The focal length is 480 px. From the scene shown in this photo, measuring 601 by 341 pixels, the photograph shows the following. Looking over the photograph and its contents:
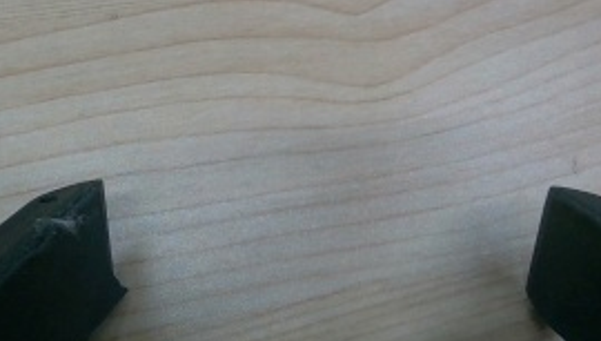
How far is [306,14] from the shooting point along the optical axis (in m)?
0.14

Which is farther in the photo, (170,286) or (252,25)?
(252,25)

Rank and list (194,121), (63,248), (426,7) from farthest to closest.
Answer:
(426,7), (194,121), (63,248)

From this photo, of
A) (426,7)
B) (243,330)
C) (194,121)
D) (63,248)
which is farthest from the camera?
(426,7)

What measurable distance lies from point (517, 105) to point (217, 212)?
0.258 feet

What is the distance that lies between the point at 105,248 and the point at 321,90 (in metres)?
0.07

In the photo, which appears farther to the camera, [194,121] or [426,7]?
[426,7]

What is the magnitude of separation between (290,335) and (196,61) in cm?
7.3

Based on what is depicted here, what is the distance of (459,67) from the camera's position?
0.13 metres

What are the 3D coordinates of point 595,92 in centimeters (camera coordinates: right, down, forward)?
(7.5, -2.0, 12.7)

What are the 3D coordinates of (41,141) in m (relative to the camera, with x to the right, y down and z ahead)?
(-0.062, -0.007, 0.111)

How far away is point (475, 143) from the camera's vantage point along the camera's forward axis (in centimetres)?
11.8

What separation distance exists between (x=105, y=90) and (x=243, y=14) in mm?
43

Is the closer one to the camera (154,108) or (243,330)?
(243,330)

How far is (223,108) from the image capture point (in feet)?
0.39

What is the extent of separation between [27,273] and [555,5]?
0.15 metres

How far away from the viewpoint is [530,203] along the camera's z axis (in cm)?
11.1

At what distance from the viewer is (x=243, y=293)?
0.10 m

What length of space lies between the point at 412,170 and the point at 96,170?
73 millimetres

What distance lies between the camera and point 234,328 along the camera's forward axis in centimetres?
9.4

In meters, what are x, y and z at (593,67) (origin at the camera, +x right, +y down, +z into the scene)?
(0.076, -0.027, 0.131)

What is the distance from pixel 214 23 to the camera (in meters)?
0.13

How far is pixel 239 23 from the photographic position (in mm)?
132
